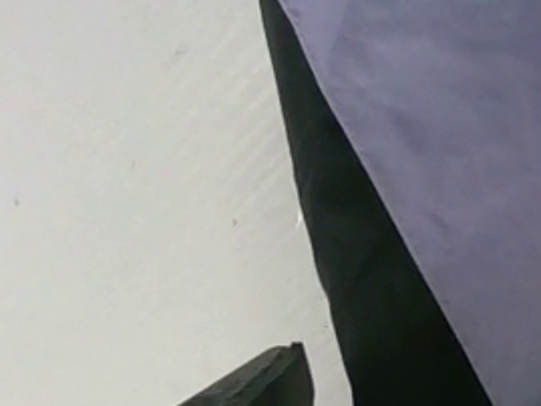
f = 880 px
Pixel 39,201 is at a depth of 0.240 metres.
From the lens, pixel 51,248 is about 0.238 metres away.
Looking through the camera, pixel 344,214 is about 0.133 metres away.
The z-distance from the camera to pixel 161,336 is 0.223 metres.
